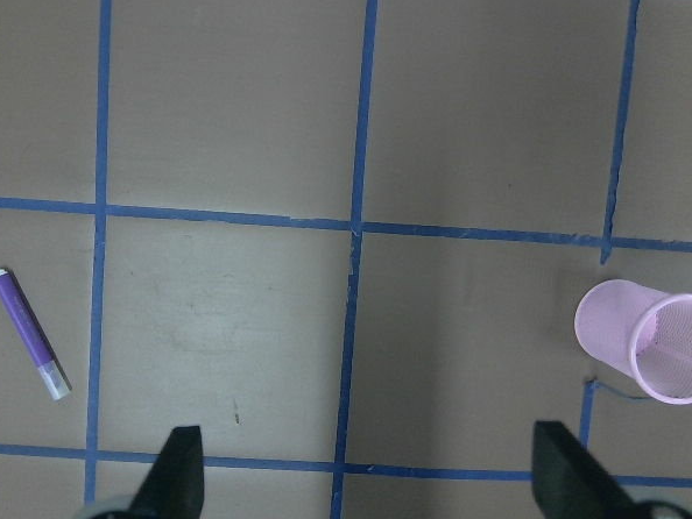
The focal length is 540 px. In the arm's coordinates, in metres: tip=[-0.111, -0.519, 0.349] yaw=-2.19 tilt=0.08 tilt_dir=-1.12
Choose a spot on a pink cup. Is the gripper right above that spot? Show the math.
Pink cup: at (634, 327)
Where the gripper would land: (324, 285)
Offset right in the image: about 0.241 m
Offset up in the image: about -0.027 m
Image right, in the arm's axes = (cos(yaw), sin(yaw)) = (cos(-2.19), sin(-2.19)) = (-0.580, -0.814)
Image up, in the arm's axes = (-sin(yaw), cos(yaw)) = (0.814, -0.580)
Move = offset right * image right + offset up * image up = 0.241 * (-0.580, -0.814) + (-0.027) * (0.814, -0.580) = (-0.162, -0.181) m
Target = tip + move = (-0.111, -0.519) + (-0.162, -0.181) = (-0.273, -0.700) m
Distance to move = sqrt((-0.162)^2 + (-0.181)^2) = 0.243 m
Lined up (within 0.02 m)? 0.243 >= 0.02, so no
